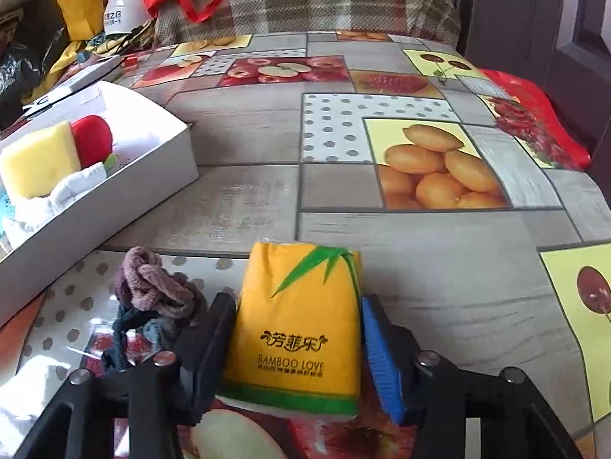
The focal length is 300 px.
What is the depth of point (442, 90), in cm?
30.4
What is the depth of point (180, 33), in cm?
61.2
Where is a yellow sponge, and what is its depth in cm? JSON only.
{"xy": [39, 158], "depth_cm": 14.0}
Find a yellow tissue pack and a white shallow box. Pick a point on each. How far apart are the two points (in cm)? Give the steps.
Yellow tissue pack: at (293, 360), depth ≈ 9.3 cm
White shallow box: at (151, 138), depth ≈ 23.4 cm
Difference in the image plane ≈ 17.1 cm
Depth difference = 23.4 − 9.3 = 14.1 cm
Straight-line distance = √(difference in the image plane² + depth difference²) = √(17.1² + 14.1²) = 22.2 cm
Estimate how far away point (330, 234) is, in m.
0.171
